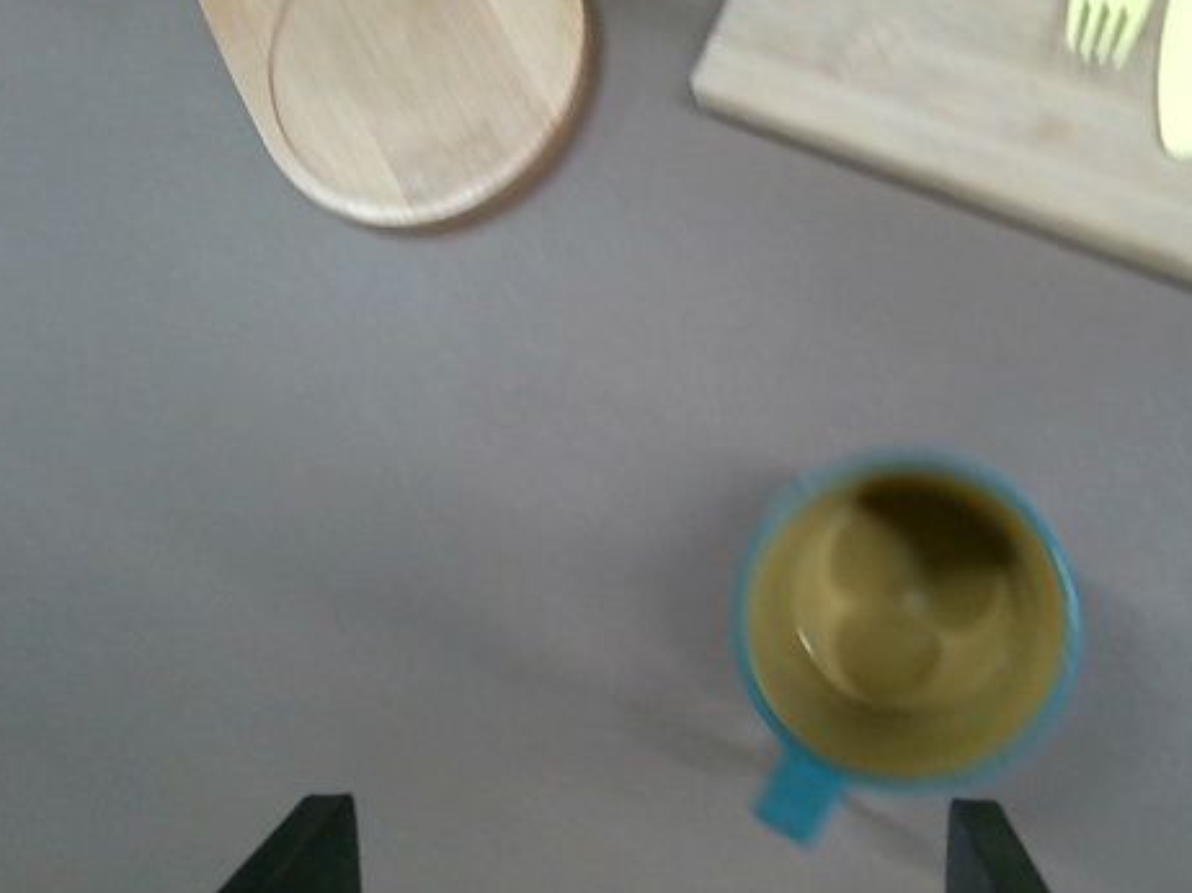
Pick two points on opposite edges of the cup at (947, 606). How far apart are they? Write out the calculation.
Physical size ≈ 8.1 cm
Edge pixels: (744, 680), (1064, 565)
Size in the image = √((1064 - 744)² + (680 - 565)²) = 340 px
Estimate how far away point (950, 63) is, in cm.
33.2
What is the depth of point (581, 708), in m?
0.352
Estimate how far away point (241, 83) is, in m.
0.389
